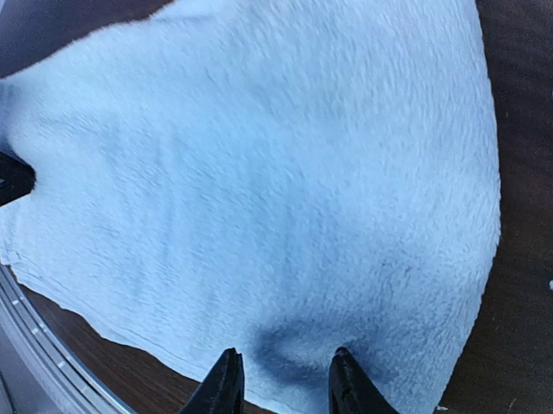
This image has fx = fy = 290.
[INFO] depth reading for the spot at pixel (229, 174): 108 mm.
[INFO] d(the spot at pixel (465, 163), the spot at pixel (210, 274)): 102 mm.
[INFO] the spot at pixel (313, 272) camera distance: 99 mm.
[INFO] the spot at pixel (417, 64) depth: 83 mm.
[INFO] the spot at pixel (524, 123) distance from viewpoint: 73 mm.
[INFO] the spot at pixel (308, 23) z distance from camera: 93 mm.
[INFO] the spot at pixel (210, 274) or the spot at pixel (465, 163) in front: The spot at pixel (465, 163).
